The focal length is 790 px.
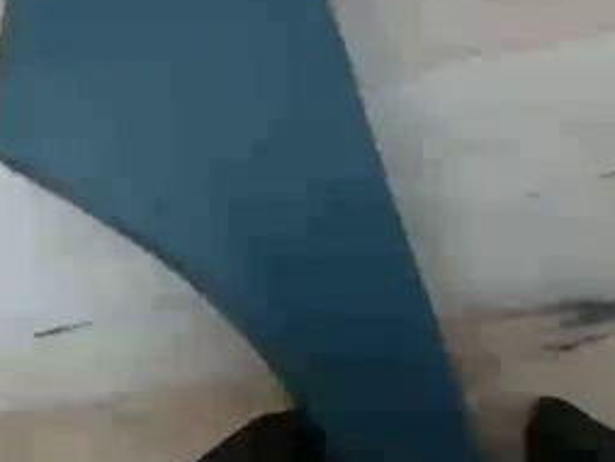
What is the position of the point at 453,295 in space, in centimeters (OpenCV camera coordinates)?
(1.9, 0.9, 10.2)

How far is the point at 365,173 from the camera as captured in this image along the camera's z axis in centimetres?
9.8

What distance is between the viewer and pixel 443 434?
0.320 feet

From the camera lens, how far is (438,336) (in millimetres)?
97

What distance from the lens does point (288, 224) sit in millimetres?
98

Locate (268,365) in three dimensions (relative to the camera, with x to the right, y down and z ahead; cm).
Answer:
(-0.5, 1.7, 9.8)

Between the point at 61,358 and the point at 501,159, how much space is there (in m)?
0.06

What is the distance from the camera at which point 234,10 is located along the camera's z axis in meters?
0.10

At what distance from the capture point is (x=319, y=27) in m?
0.10

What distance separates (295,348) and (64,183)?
34mm

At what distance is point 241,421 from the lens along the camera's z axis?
3.88 inches

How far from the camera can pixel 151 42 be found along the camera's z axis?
0.10m

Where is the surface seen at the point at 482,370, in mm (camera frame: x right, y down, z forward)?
(23, 18, 102)

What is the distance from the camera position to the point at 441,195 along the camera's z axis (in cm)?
10.2

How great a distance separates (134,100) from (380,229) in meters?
0.03

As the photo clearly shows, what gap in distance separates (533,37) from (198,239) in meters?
0.05
